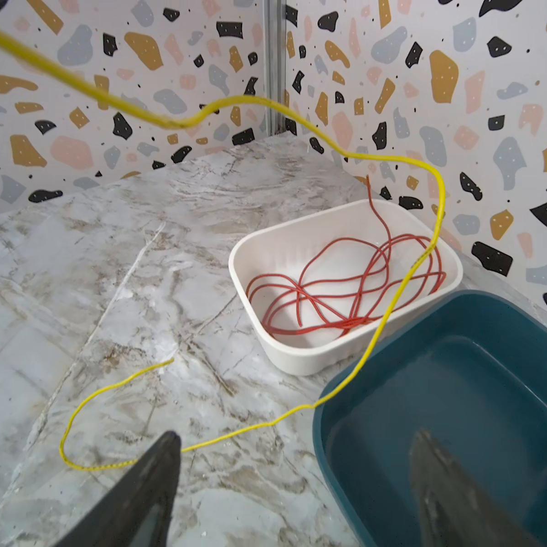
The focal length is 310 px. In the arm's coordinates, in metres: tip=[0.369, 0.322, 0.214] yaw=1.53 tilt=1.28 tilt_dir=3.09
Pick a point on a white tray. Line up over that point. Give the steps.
White tray: at (292, 354)
Going straight down, the gripper lands at: (281, 545)
Gap right in the image: about 0.006 m
Gap up in the image: about 0.109 m
Image right, in the arm's axes = (cos(yaw), sin(yaw)) = (cos(1.53), sin(1.53)) = (0.041, 0.999)
Image up, in the arm's axes = (-sin(yaw), cos(yaw)) = (-0.999, 0.041)
Move = gap right * image right + gap up * image up = 0.006 * (0.041, 0.999) + 0.109 * (-0.999, 0.041) = (-0.109, 0.010) m
Goal = tip + move = (0.369, 0.322) + (-0.109, 0.010) = (0.260, 0.332) m
Length of the move = sqrt((-0.109)^2 + 0.010^2) = 0.109 m
Lined up before the move (within 0.02 m)? 0.109 >= 0.02, so no
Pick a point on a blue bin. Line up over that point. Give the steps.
Blue bin: at (481, 308)
Going straight down, the gripper lands at: (281, 545)
Gap right in the image: about 0.202 m
Gap up in the image: about 0.170 m
Image right, in the arm's axes = (cos(yaw), sin(yaw)) = (cos(1.53), sin(1.53)) = (0.041, 0.999)
Image up, in the arm's axes = (-sin(yaw), cos(yaw)) = (-0.999, 0.041)
Move = gap right * image right + gap up * image up = 0.202 * (0.041, 0.999) + 0.170 * (-0.999, 0.041) = (-0.162, 0.209) m
Goal = tip + move = (0.369, 0.322) + (-0.162, 0.209) = (0.207, 0.531) m
Length of the move = sqrt((-0.162)^2 + 0.209^2) = 0.264 m
Lined up before the move (within 0.02 m)? 0.264 >= 0.02, so no
